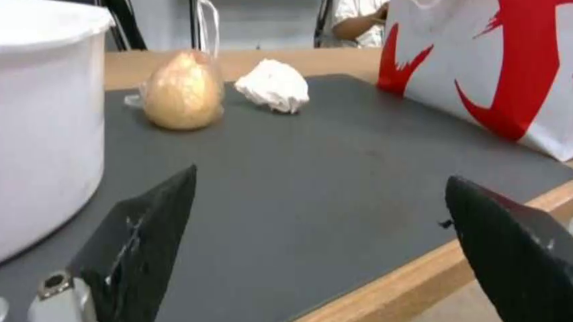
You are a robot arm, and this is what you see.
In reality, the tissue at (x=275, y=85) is 7.7 cm wide.
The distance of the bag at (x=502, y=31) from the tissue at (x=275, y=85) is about 26.9 cm.
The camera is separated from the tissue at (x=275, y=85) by 41.9 cm.
